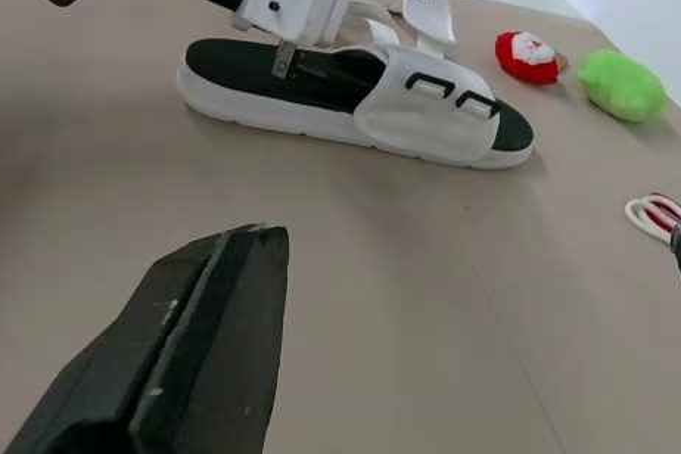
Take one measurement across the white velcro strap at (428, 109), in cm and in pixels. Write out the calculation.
True span: about 6.9 cm
Edges: (419, 154), (439, 57)
Apparent span = sqrt((439 - 419)^2 + (154 - 57)^2) = 99 px
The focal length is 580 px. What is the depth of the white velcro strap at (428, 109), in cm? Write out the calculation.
Depth = focal length * true span / apparent span = 580 * 6.9 / 99 = 40.4 cm
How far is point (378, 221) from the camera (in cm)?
35.6
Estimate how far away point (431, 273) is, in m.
0.34
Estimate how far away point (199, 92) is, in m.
0.37
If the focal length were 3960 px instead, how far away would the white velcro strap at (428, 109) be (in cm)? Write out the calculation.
Depth = focal length * true span / apparent span = 3960 * 6.9 / 99 = 276.0 cm
